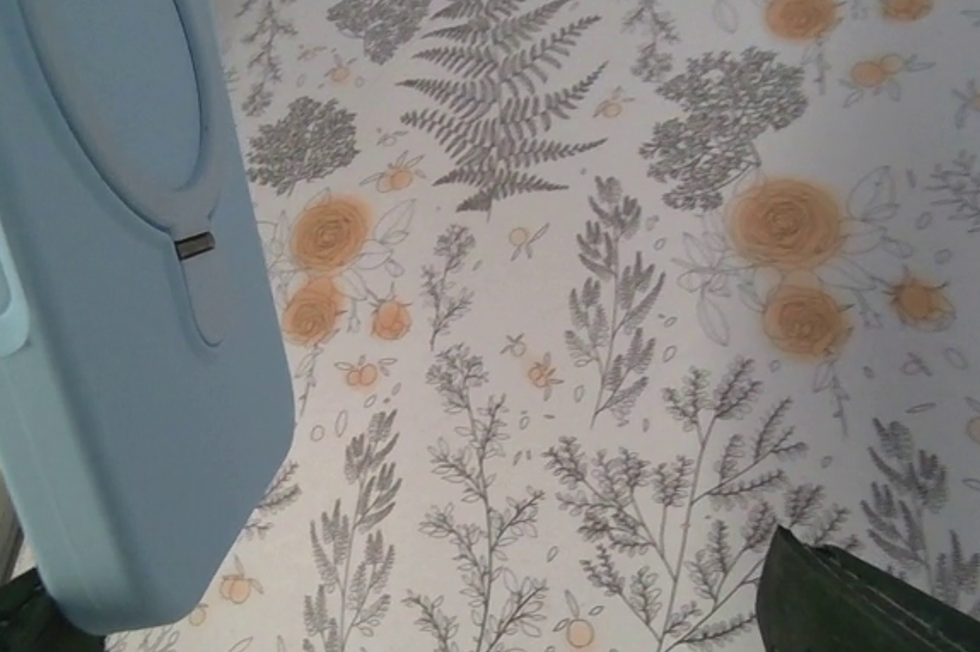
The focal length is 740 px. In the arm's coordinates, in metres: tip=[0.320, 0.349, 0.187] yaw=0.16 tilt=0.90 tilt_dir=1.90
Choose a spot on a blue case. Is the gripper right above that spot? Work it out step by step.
Blue case: pixel (28, 23)
Where the gripper would land: (562, 646)
Offset right in the picture ~ -0.032 m
Offset up in the picture ~ 0.053 m
Picture right, in the arm's axes = (cos(yaw), sin(yaw)) = (cos(0.16), sin(0.16)) = (0.987, 0.159)
Picture up, in the arm's axes = (-sin(yaw), cos(yaw)) = (-0.159, 0.987)
Move = offset right * picture right + offset up * picture up = -0.032 * (0.987, 0.159) + 0.053 * (-0.159, 0.987) = (-0.040, 0.047) m
Target = tip + move = (0.320, 0.349) + (-0.040, 0.047) = (0.280, 0.396) m
Distance to move = sqrt((-0.040)**2 + 0.047**2) = 0.062 m
Lined up (within 0.02 m)? 0.062 >= 0.02, so no
